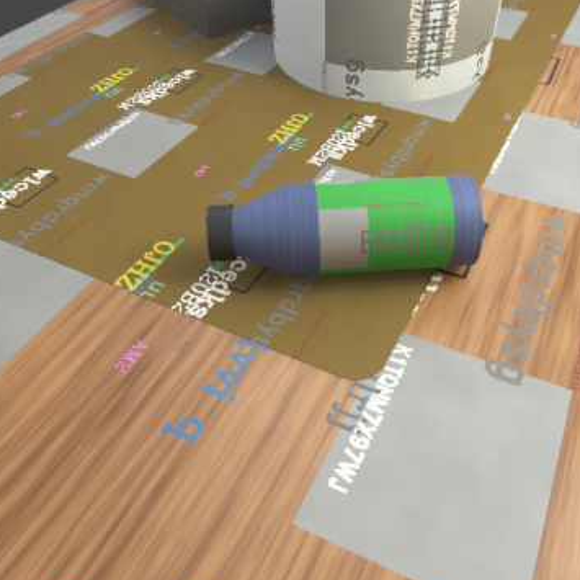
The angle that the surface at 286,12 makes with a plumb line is 1 deg.
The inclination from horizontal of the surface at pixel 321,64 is 89 deg.
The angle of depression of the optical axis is 45 deg.
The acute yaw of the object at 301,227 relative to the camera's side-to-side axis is 3 deg.
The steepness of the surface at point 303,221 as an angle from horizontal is 41 deg.
